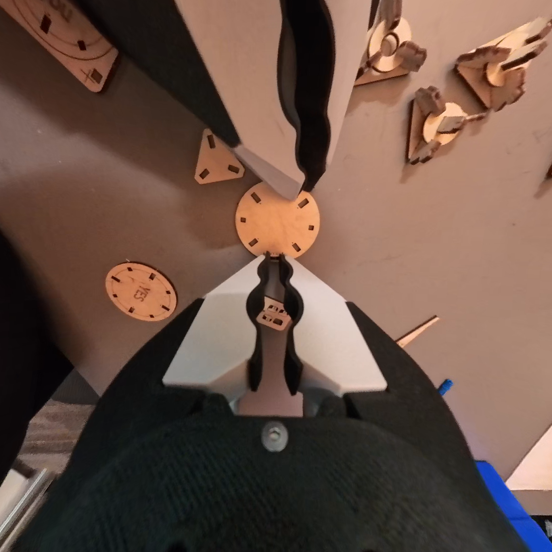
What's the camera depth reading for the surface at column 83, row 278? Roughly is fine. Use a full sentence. The depth of the surface at column 83, row 278 is 18 cm.
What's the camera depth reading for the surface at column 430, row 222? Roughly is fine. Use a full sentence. The depth of the surface at column 430, row 222 is 14 cm.
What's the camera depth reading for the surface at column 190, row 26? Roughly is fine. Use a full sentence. The depth of the surface at column 190, row 26 is 5 cm.
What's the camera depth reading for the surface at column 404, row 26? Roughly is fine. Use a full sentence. The depth of the surface at column 404, row 26 is 10 cm.
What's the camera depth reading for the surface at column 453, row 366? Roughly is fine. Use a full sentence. The depth of the surface at column 453, row 366 is 20 cm.
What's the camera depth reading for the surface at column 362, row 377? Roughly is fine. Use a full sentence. The depth of the surface at column 362, row 377 is 7 cm.
